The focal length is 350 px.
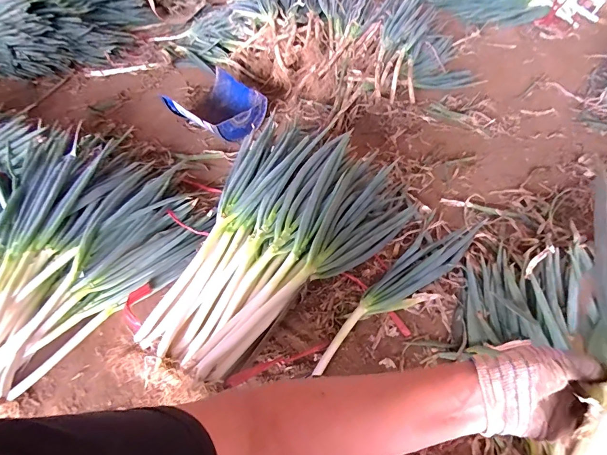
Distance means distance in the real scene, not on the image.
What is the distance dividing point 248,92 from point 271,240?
1007 millimetres

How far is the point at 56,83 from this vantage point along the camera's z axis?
2.15 metres

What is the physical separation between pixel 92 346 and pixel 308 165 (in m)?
0.78

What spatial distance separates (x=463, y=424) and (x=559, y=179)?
1291 millimetres

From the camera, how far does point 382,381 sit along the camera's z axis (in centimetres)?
34.0

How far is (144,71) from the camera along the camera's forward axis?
84.88 inches

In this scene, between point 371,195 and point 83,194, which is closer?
point 371,195

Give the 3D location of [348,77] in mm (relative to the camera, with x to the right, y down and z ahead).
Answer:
(213, -716, 1713)

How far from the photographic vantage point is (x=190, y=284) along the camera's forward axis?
85.6cm

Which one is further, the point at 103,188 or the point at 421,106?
the point at 421,106

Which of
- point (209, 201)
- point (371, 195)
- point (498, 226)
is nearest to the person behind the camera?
point (371, 195)

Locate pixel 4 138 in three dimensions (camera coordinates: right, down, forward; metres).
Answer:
(-1.099, -0.326, 1.317)

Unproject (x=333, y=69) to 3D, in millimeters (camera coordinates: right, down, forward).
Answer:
(147, -778, 1763)

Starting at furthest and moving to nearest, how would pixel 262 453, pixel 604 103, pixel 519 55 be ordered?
pixel 519 55 → pixel 604 103 → pixel 262 453

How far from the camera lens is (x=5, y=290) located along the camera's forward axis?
100.7 cm

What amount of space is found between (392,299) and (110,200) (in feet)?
3.08

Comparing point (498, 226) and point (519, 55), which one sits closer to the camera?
point (498, 226)

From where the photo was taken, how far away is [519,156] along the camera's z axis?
4.652 ft

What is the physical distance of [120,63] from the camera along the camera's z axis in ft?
7.48

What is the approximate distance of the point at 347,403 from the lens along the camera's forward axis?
326 millimetres

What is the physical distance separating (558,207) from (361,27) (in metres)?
1.37

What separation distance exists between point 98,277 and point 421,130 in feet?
4.45

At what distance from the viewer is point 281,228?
36.31 inches
